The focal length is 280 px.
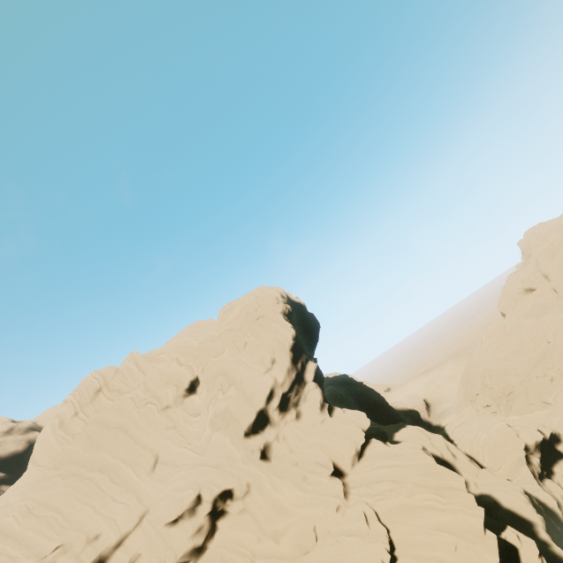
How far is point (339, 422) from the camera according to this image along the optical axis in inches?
1076

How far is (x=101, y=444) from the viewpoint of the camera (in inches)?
1137

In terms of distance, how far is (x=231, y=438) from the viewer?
82.3ft

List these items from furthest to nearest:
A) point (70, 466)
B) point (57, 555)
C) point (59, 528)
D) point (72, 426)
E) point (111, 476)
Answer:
point (72, 426)
point (70, 466)
point (111, 476)
point (59, 528)
point (57, 555)

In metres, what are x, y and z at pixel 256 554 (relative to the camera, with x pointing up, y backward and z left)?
(-20.28, -20.82, 1.85)

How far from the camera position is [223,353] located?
31.1m

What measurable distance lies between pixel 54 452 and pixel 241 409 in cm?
2211

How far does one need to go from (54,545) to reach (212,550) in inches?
445

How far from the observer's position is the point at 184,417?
30.1m

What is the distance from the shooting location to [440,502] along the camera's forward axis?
19186mm

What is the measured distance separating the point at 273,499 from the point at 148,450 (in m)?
13.4

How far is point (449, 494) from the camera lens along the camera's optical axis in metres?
19.5

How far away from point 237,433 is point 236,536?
696 cm

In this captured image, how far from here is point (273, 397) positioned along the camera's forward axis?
27.2 m

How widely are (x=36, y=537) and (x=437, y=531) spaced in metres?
28.5

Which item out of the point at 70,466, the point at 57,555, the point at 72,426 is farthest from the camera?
the point at 72,426

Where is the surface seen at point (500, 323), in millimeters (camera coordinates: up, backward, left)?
(-10293, -67554, -52346)

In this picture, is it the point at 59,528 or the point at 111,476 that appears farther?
the point at 111,476

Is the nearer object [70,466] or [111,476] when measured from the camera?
[111,476]

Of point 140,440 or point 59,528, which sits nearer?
point 59,528

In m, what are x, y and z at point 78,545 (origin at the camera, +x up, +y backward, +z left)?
(-19.62, -20.81, 15.02)

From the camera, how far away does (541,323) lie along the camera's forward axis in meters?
59.5

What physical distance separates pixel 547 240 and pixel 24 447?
145 m
